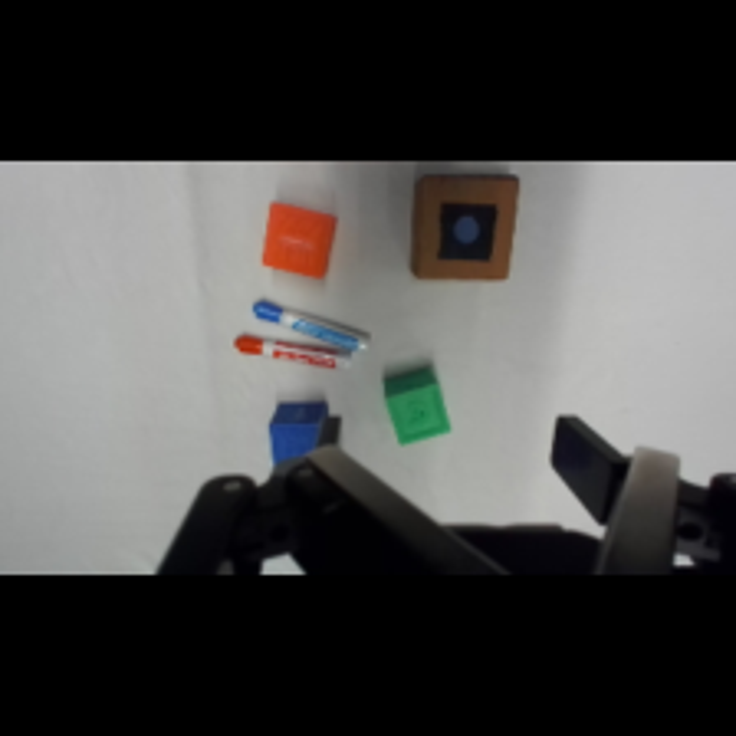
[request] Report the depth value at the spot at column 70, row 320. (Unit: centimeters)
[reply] That's 42.2 cm.
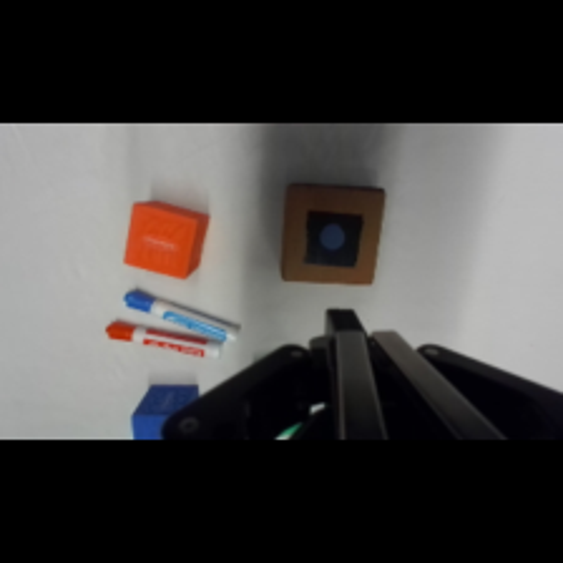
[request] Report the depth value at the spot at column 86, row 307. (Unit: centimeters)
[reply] That's 33.2 cm.
